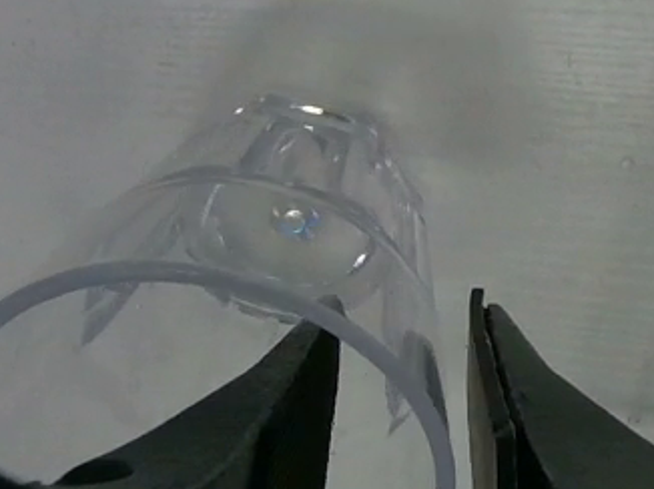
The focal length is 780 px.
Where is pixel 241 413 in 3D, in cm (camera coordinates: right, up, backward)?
(-0.9, -1.9, -9.1)

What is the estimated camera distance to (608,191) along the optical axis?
18.9cm

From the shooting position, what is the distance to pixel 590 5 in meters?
0.166

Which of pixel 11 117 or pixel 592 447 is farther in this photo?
pixel 11 117

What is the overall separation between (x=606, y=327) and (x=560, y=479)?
0.518ft

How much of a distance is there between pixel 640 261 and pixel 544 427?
13.1 centimetres

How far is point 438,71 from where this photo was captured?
18.0 centimetres

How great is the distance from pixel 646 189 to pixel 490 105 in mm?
46

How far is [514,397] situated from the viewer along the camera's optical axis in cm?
9.3

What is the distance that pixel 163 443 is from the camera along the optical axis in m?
0.084

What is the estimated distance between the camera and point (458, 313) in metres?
0.216

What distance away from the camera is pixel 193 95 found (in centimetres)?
19.4

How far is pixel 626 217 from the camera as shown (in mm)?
192

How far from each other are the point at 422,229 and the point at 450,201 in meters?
0.011

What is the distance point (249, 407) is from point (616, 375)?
0.157 m

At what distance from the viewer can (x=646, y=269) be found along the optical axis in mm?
199

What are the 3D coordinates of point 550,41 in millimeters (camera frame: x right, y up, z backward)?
(51, 47, -172)

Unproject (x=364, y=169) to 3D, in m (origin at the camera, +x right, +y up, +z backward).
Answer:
(0.010, 0.019, -0.194)

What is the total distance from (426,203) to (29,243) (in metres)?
0.109

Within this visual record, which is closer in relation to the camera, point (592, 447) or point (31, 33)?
point (592, 447)
